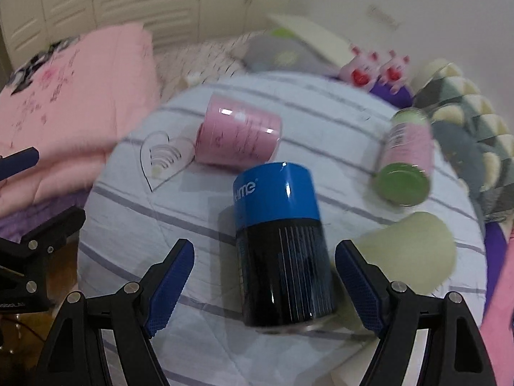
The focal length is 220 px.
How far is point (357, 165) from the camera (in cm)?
25.8
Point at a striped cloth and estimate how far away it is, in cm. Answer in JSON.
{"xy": [214, 360], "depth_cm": 13.3}
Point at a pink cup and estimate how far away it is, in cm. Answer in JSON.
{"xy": [238, 134], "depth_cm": 19.6}
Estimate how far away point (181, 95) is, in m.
0.274
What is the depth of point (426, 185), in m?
0.191
